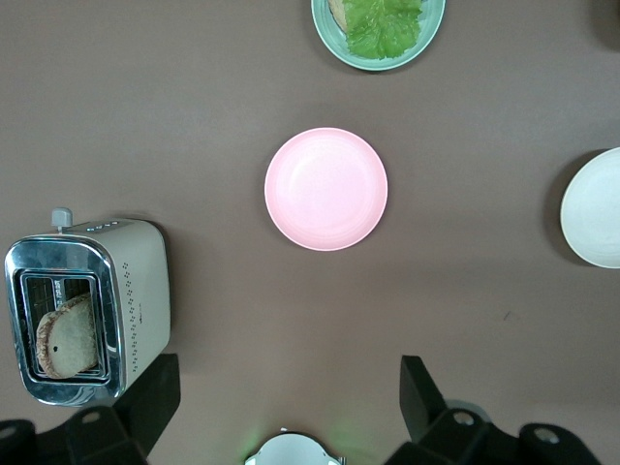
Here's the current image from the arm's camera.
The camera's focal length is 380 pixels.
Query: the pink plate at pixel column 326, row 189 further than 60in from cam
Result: nope
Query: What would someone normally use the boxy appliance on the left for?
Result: Toasting bread
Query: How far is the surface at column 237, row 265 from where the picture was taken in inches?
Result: 26.1in
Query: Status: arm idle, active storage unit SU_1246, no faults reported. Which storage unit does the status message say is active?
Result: The active storage unit is SU_1246.
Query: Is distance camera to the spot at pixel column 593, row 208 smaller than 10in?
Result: nope
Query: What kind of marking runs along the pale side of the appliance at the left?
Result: Small dark dots or perforations
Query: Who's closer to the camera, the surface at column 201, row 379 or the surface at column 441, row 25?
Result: the surface at column 441, row 25
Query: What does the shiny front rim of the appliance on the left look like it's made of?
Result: It looks like polished, chrome-like metal.
